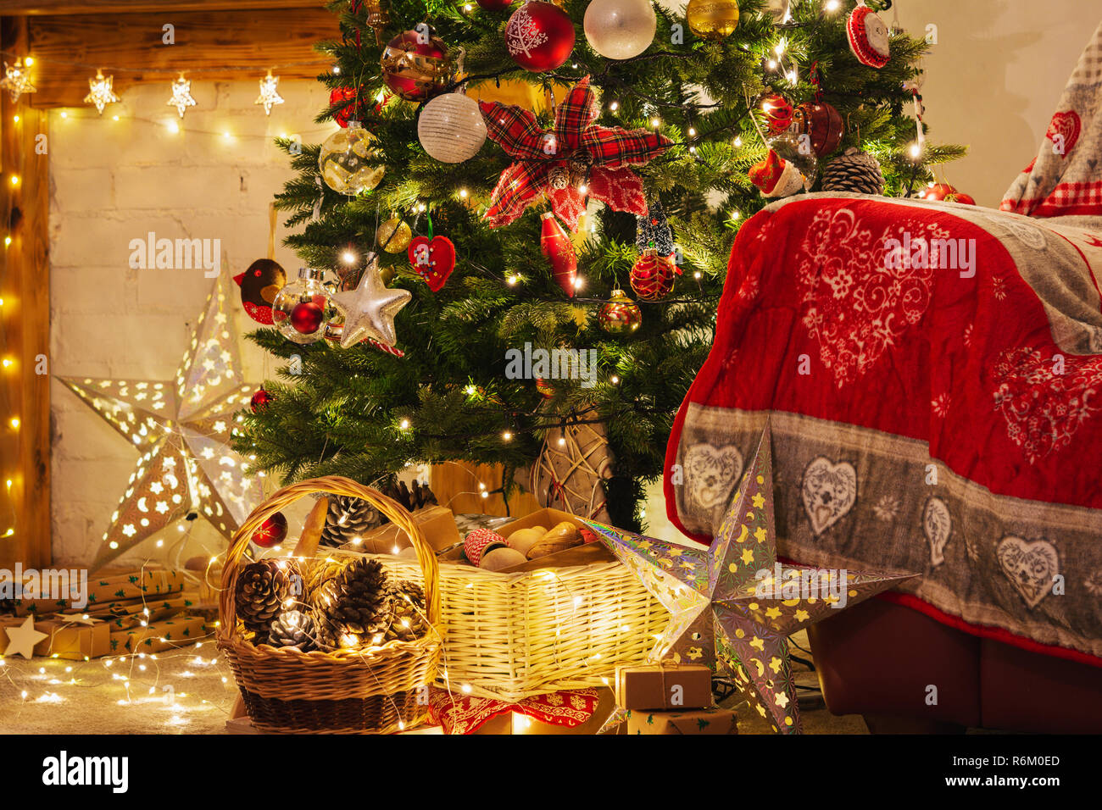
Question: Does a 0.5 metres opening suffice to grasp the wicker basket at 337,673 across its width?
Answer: yes

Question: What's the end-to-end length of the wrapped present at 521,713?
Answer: about 0.23 metres

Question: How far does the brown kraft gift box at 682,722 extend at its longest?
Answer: about 0.12 metres

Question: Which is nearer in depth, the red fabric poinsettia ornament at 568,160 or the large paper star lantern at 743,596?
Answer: the large paper star lantern

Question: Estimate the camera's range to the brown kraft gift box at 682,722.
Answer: about 1.36 metres

